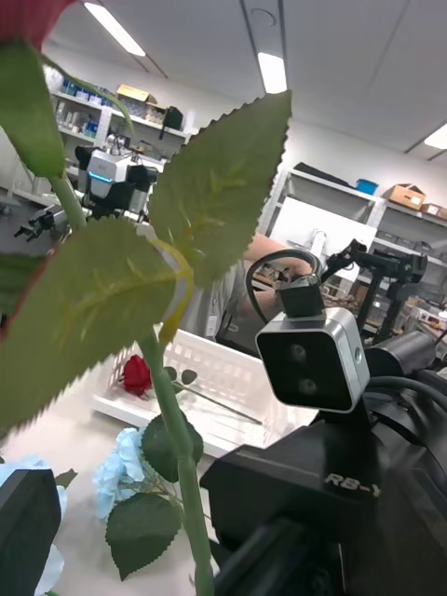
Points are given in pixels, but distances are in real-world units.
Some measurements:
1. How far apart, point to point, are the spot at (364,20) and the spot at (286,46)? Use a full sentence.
distance from the spot at (364,20) to the spot at (286,46) is roughly 3 feet
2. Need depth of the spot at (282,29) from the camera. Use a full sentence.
Seen from the camera, the spot at (282,29) lies at a depth of 11 feet.
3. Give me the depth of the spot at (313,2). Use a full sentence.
In this image, the depth of the spot at (313,2) is roughly 10 feet.
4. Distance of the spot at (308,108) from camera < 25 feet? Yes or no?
Yes
